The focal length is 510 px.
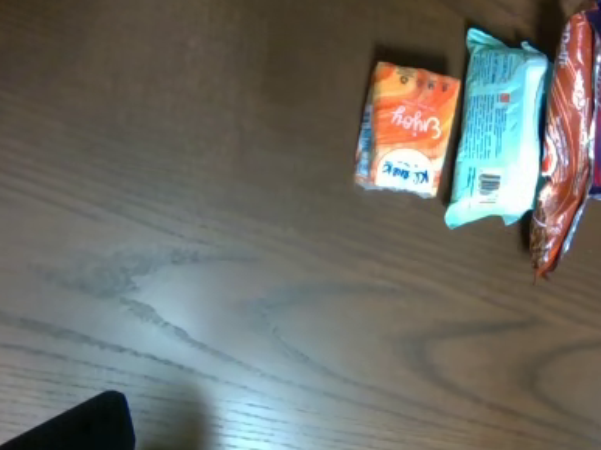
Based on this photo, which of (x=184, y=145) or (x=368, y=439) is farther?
(x=368, y=439)

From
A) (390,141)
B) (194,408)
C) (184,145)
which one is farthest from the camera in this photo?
(194,408)

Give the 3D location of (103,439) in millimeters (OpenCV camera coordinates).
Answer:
(-34, 37, 90)

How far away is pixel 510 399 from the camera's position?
0.365 m

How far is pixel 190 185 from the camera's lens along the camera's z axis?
0.329 metres

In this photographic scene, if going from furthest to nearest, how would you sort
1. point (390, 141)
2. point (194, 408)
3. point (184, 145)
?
point (194, 408) > point (184, 145) > point (390, 141)

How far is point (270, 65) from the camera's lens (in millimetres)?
324

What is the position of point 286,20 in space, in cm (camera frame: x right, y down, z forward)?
(-0.8, -12.7, 32.1)

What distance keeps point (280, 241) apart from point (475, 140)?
0.142m

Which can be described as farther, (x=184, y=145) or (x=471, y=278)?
(x=471, y=278)

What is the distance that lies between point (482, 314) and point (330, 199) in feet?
0.463

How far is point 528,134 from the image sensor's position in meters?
0.294

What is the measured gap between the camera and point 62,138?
320mm

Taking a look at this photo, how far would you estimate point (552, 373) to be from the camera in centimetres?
36.5

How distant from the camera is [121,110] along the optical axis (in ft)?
1.051

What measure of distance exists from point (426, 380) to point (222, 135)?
22.2 cm

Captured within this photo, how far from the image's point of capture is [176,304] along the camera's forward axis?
1.106 feet

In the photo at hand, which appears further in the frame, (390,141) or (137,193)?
(137,193)

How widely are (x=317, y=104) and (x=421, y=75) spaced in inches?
2.70

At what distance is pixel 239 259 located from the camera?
33.7cm

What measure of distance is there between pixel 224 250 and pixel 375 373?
0.447 ft

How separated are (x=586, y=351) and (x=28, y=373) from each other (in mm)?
393

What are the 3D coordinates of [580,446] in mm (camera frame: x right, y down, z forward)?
(227, 181, 376)
